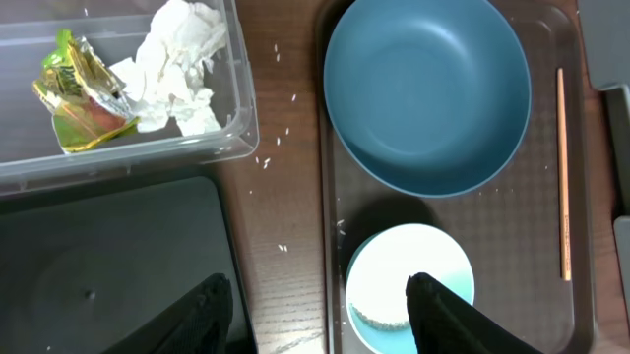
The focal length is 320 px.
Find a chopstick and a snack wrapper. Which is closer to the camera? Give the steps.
Chopstick: pixel (563, 153), depth ≈ 36.1 cm
Snack wrapper: pixel (77, 88), depth ≈ 24.9 cm
Compare the depths: 24.9 < 36.1
Answer: snack wrapper
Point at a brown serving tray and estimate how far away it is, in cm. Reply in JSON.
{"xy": [499, 219], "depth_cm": 34.7}
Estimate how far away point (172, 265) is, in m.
0.288
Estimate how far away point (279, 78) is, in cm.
31.3
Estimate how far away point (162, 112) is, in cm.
27.0
